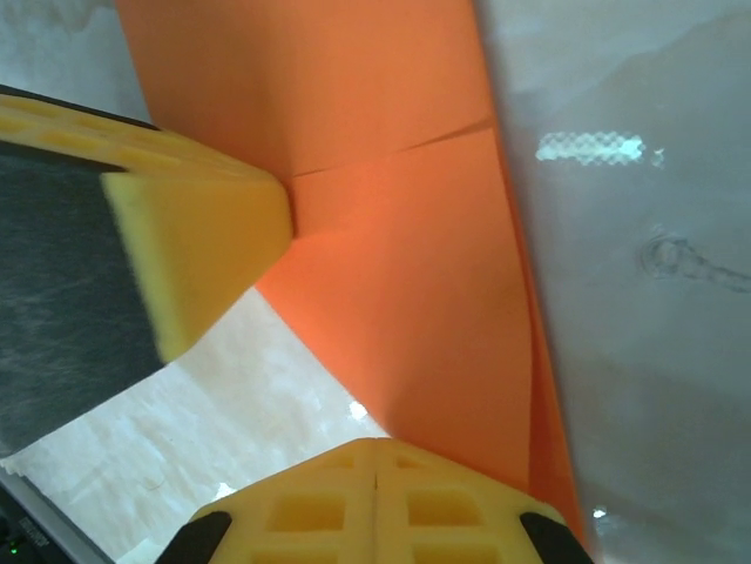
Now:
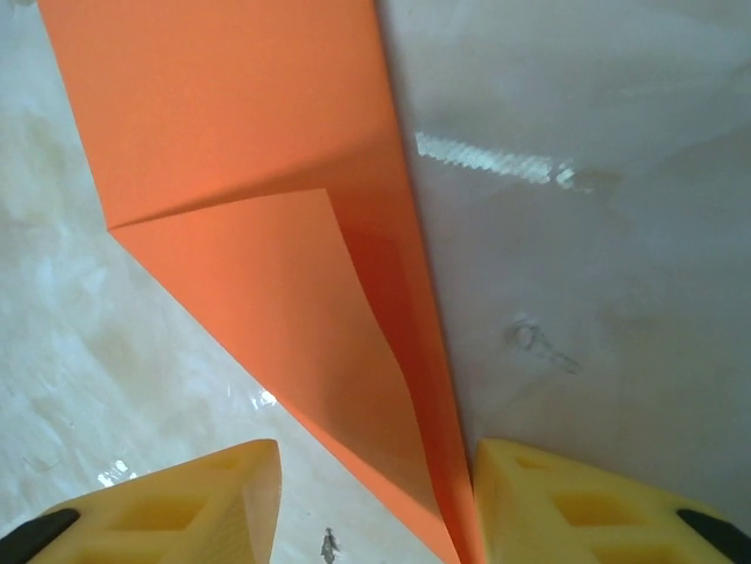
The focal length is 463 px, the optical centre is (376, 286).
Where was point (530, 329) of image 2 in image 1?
[675, 244]
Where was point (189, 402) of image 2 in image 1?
[277, 401]
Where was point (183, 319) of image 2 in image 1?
[260, 312]
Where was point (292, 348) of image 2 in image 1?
[378, 322]
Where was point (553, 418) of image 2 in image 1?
[721, 356]
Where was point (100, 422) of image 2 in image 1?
[196, 434]
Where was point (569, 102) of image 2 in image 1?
out of view
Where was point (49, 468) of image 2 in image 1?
[158, 486]
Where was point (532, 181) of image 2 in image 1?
[650, 50]
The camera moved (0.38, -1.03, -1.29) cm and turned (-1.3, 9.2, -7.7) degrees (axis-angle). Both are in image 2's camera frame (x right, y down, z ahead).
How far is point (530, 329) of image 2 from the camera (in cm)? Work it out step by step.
In image 1: (675, 244)
Lens distortion: small
Without the rotation = (675, 244) rotated by (1.3, -9.2, 7.7) degrees = (583, 270)
Parallax in y = 270 − 329 = -59 px
Pixels from centre = 270 − 286 = -16 px
Depth = (focal length × move down − pixels from centre × move ahead) ÷ parallax = (463 × (-1.03) − (-16) × (-1.29)) ÷ (-59) = (-476.89 − 20.64) ÷ (-59) = -497.53 ÷ (-59) = 8.4 cm
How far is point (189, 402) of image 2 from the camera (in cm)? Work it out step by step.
In image 1: (277, 401)
Lens distortion: small
Without the rotation = (277, 401) rotated by (1.3, -9.2, 7.7) degrees = (182, 375)
Parallax in y = 375 − 402 = -27 px
Pixels from centre = 375 − 286 = 89 px
Depth = (focal length × move down − pixels from centre × move ahead) ÷ parallax = (463 × (-1.03) − 89 × (-1.29)) ÷ (-27) = (-476.89 − (-114.81)) ÷ (-27) = -362.08 ÷ (-27) = 13.4 cm
